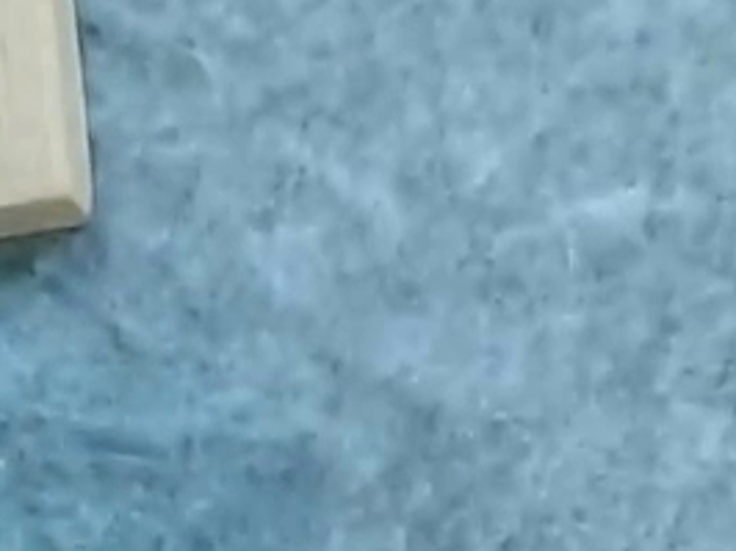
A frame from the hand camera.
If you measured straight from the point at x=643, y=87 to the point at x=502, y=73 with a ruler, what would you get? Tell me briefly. approx 1.6 cm
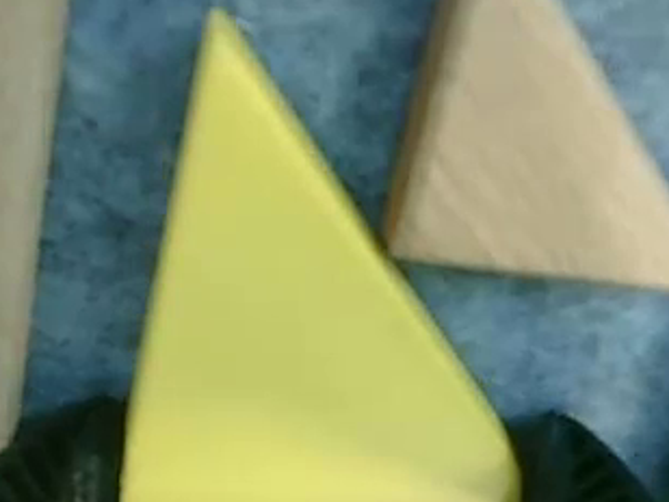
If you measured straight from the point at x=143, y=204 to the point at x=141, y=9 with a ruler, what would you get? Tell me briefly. approx 2.0 cm
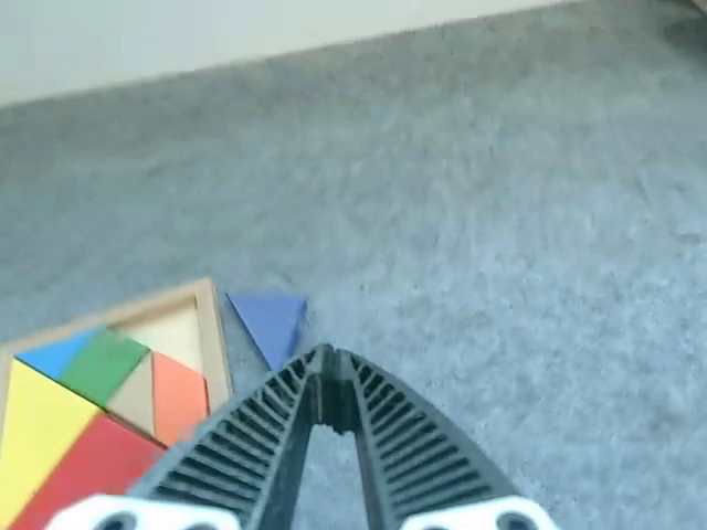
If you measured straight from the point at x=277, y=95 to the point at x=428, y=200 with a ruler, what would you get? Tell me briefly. approx 17.5 cm
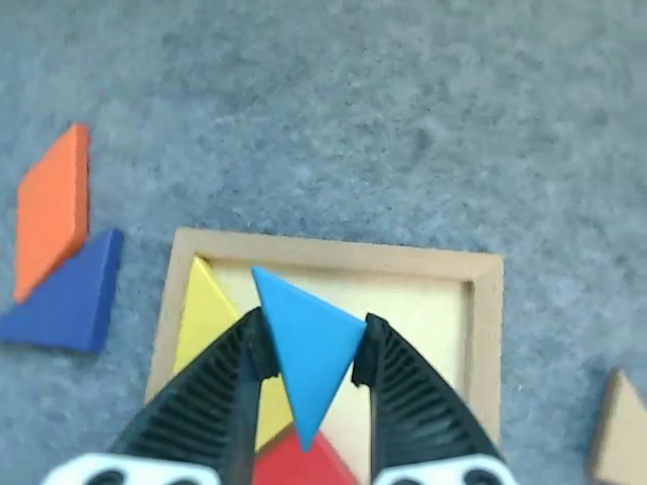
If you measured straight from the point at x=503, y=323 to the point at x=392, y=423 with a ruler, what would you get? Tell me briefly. approx 8.8 cm
